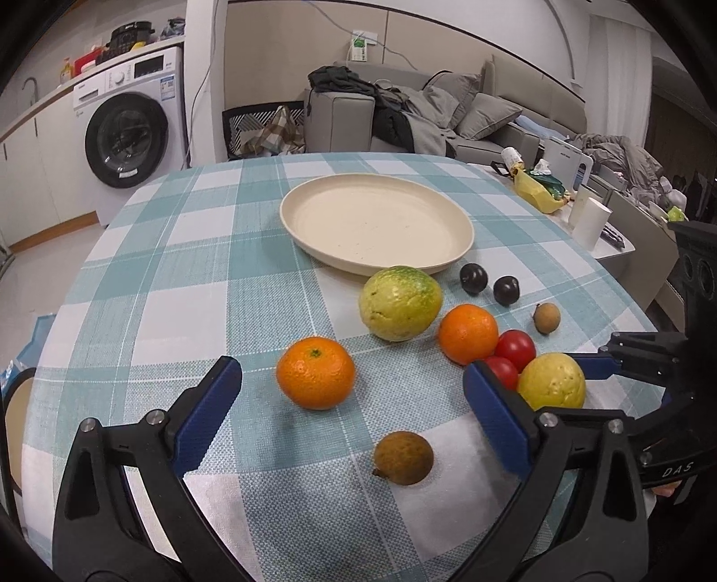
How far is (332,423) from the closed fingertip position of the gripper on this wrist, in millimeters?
52

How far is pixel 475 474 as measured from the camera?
12.1 cm

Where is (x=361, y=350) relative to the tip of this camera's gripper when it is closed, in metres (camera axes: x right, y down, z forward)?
(0.008, 0.014, 0.058)

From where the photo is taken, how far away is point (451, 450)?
0.134m

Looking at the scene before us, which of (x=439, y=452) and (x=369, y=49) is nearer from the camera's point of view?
(x=439, y=452)

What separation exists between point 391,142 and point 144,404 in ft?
4.437

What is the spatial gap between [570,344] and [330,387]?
0.735 feet

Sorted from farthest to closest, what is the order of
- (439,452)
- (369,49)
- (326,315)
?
(369,49) → (326,315) → (439,452)

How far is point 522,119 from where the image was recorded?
1.592 metres

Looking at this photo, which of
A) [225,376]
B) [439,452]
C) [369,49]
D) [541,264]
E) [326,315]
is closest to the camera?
[225,376]

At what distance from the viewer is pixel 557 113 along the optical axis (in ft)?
6.142

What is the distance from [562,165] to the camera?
2.394 feet

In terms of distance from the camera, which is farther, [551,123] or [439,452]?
[551,123]

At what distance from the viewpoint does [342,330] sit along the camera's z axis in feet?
0.662

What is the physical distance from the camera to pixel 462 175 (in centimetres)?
52.2

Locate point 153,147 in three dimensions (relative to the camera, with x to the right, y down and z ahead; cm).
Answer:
(-97.8, -66.5, 98.1)

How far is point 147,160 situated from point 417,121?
4.535 feet

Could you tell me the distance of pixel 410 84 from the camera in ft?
5.013

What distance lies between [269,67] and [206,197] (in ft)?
5.352

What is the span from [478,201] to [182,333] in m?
0.454

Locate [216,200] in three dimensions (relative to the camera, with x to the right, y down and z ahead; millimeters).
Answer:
(-192, -115, 350)

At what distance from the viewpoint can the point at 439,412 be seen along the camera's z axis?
0.505 ft

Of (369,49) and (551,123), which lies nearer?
(369,49)

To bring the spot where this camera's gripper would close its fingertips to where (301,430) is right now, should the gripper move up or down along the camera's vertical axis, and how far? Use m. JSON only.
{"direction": "down", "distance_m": 0.052}

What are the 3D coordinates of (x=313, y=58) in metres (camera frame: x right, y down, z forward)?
(-0.250, -1.480, 1.374)

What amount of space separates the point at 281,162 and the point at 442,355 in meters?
0.451

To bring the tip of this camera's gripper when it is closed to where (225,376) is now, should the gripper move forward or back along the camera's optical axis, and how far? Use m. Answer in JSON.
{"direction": "back", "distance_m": 0.038}
